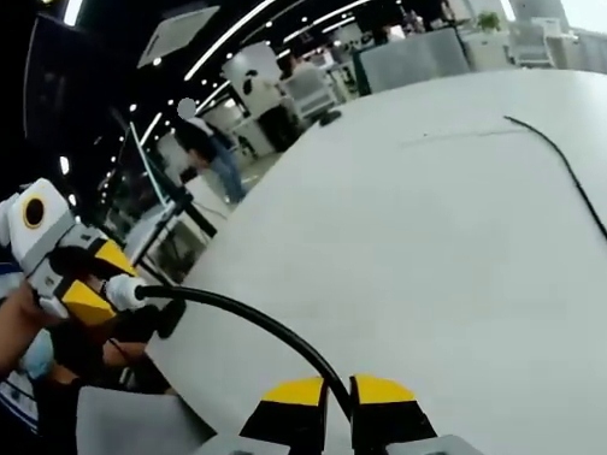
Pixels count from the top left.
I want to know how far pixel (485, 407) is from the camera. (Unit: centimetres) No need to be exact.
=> around 12 cm
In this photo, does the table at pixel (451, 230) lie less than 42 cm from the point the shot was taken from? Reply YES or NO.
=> YES
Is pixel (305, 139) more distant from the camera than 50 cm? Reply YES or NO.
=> YES
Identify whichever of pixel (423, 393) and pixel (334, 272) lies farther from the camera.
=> pixel (334, 272)
